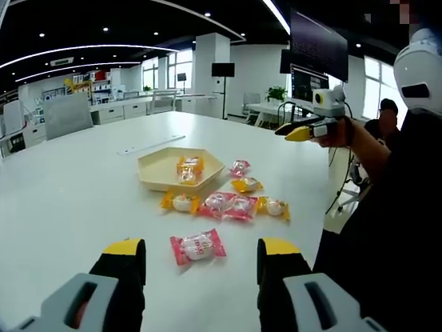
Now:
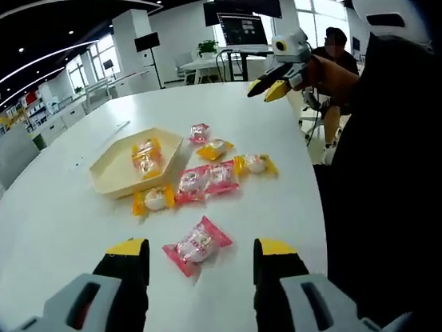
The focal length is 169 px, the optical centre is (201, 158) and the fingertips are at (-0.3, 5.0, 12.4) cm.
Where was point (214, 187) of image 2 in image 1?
[233, 212]
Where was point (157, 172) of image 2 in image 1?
[193, 183]
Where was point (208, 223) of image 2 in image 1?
[215, 235]
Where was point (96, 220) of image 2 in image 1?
[126, 198]
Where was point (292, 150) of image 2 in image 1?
[311, 209]
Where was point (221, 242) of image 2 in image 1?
[218, 252]
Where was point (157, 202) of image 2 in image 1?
[183, 204]
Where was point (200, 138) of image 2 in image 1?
[239, 171]
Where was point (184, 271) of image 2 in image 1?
[177, 260]
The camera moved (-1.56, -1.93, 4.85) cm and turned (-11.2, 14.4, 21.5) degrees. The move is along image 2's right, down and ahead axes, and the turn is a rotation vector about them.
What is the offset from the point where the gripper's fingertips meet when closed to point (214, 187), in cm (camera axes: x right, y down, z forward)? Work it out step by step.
In image 1: (233, 212)
Lens distortion: too large to triangulate
Depth ≈ 24.6 cm
Right of the camera = (x − centre x) × depth ÷ focal length = (214 − 201) × 24.6 ÷ 169 = 1.9 cm
Down from the camera = (y − centre y) × depth ÷ focal length = (187 − 158) × 24.6 ÷ 169 = 4.2 cm
Offset = (right, down, depth) − fingertips = (1.9, 4.2, 24.6) − (-0.3, 5.0, 12.4) = (2.2, -0.8, 12.2) cm
Would the fingertips close on that exact spot? no
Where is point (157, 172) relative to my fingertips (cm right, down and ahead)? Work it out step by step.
In image 1: (193, 183)
Lens distortion: small
With the camera's turn undone = (193, 183) rotated by (11.2, -14.4, -21.5) degrees = (154, 160)
Shift in y = 160 − 172 = -12 px
Pixels from centre = 160 − 158 = 2 px
Depth = (focal length × move down − pixels from centre × move ahead) ÷ shift = (169 × (-1.93) − 2 × 4.85) ÷ (-12) = (-326.17 − 9.7) ÷ (-12) = -335.87 ÷ (-12) = 28.0 cm
Right of the camera = (x − centre x) × depth ÷ focal length = (157 − 201) × 28.0 ÷ 169 = -7.3 cm
Down from the camera = (y − centre y) × depth ÷ focal length = (172 − 158) × 28.0 ÷ 169 = 2.3 cm
Offset = (right, down, depth) − fingertips = (-7.3, 2.3, 28.0) − (-0.3, 5.0, 12.4) = (-7.0, -2.7, 15.6) cm
Would the fingertips close on that exact spot? no
